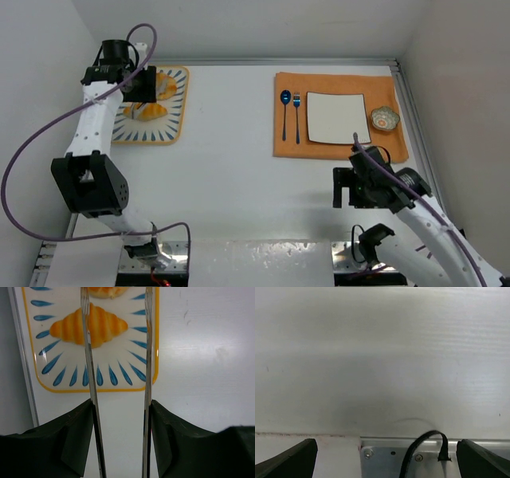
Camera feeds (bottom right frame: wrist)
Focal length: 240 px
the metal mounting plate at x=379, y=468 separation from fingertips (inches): 5
